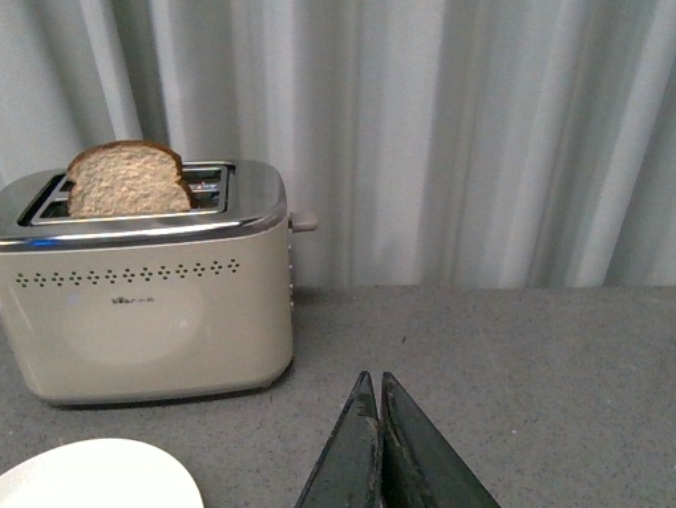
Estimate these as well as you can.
### How much further away from here is the spot at pixel (83,95) than the spot at pixel (270,399)?
(A) 1 inch
(B) 3 inches
(C) 2 inches
B

### For this image, determine the depth of the spot at pixel (231,446).
(A) 11 inches
(B) 17 inches
B

### Estimate depth: the spot at pixel (489,214).
(A) 26 inches
(B) 4 inches
(C) 13 inches
(D) 7 inches
A

### I'm wondering how far the spot at pixel (5,43) is from the spot at pixel (83,95).
(A) 3 inches
(B) 2 inches
(C) 1 inch
A

### Give me the range from the camera to the spot at pixel (201,120).
(A) 42 inches
(B) 12 inches
(C) 23 inches
C

